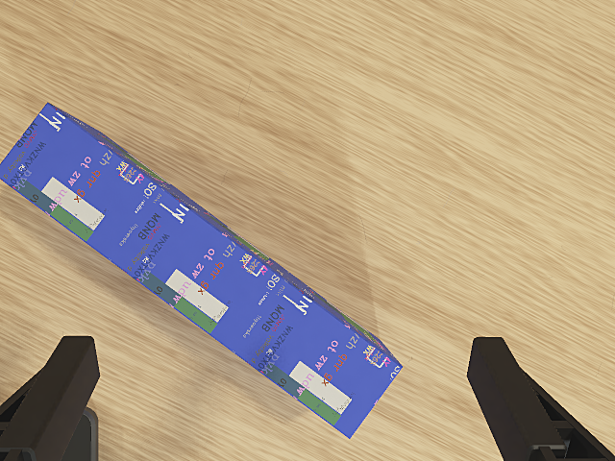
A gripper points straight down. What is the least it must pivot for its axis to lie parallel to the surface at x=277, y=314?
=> about 90°
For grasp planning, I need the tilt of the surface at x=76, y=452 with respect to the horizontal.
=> about 0°
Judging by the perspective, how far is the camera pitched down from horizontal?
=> about 88°
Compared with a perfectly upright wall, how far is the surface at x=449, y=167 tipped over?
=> about 90°
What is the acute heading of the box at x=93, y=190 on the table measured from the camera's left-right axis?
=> about 37°
